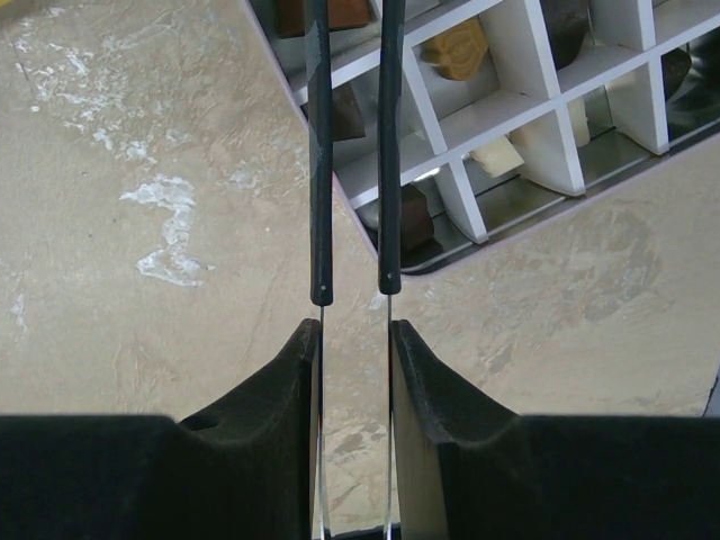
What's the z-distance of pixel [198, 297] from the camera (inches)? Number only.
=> 10
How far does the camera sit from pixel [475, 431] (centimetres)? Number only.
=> 7
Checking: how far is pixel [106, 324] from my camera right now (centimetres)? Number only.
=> 26
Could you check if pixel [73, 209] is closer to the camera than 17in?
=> Yes
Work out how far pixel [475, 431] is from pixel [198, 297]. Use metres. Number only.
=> 0.22
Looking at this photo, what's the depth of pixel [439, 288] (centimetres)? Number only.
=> 28
